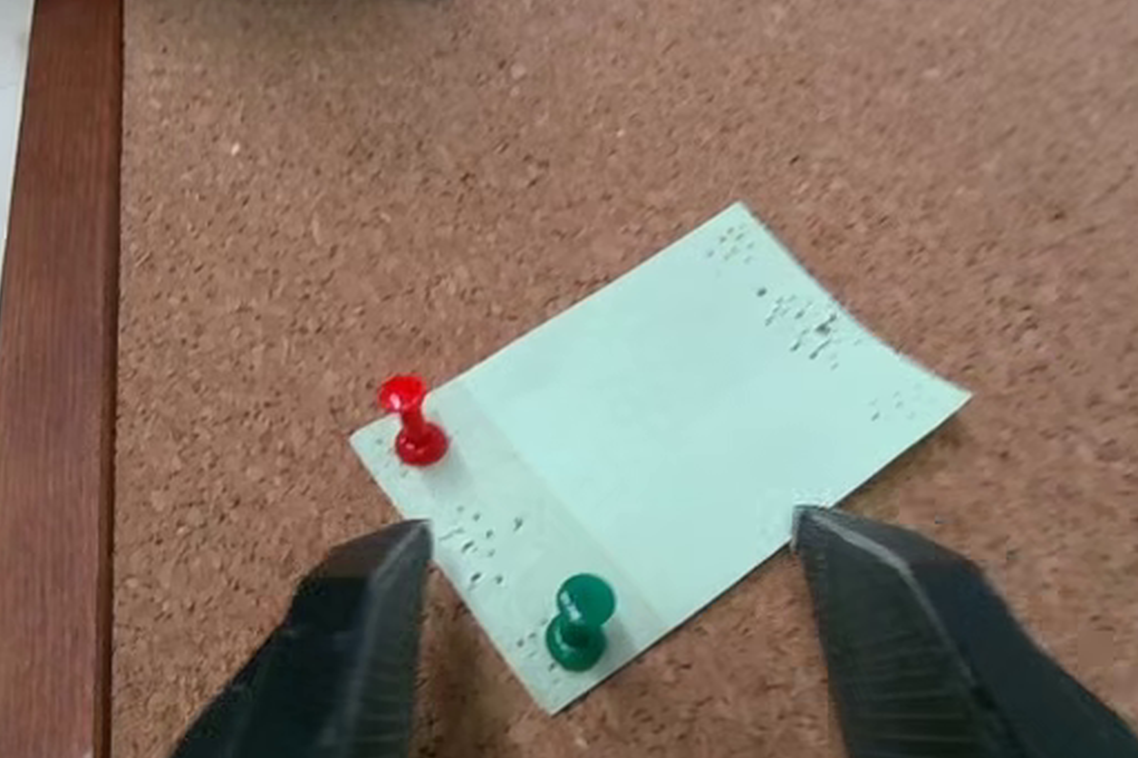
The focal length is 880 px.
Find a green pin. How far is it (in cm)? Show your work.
Pixel: (581, 618)
Edges: (566, 670), (594, 576)
Span in pixels = √((594 - 566)² + (670 - 576)²) = 98 px
Physical span ≈ 1.2 cm
Distance = focal length × physical span / span in pixels = 880 × 1.2 / 98 = 10.8 cm
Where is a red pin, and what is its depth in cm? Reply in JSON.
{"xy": [409, 420], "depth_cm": 12.2}
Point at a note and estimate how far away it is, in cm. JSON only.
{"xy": [688, 433], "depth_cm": 13.0}
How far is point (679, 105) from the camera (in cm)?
17.2
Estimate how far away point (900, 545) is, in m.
0.096
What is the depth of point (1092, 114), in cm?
17.3
